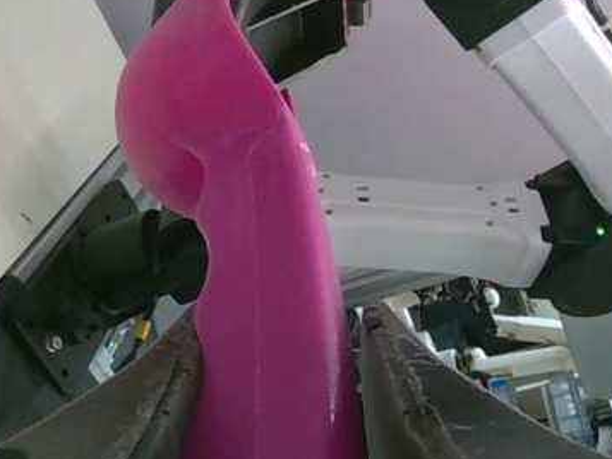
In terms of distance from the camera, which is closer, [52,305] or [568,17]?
[568,17]

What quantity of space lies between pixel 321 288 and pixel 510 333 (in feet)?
4.57

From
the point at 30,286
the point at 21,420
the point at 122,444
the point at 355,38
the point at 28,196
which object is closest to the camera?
the point at 122,444

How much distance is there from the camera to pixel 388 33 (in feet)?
2.43

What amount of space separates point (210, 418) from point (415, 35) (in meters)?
0.68

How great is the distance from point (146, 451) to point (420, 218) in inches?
16.42

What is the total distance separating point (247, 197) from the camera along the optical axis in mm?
140

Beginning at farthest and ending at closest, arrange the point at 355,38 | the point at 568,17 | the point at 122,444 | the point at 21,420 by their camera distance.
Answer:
the point at 355,38 > the point at 21,420 > the point at 568,17 > the point at 122,444

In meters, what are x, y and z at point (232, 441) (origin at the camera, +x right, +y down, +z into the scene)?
(-0.011, 0.030, 0.105)

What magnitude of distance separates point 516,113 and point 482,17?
0.43m

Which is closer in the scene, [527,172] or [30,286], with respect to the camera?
[30,286]

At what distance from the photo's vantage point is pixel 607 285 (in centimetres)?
48.6

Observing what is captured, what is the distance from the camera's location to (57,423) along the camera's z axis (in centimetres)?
8.5

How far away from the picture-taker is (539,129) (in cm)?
77.7

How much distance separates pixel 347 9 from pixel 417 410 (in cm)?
21.2

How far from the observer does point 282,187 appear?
0.14 metres

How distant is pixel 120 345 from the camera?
54.8cm

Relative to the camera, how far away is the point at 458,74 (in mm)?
755

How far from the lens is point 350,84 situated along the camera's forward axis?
2.539 ft

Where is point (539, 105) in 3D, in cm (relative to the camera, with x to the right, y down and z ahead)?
(12.8, -6.8, 40.5)

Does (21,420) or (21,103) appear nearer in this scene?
(21,420)

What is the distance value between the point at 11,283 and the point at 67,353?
6.1 cm

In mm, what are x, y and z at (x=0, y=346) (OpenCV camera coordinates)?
(-182, 70, 434)
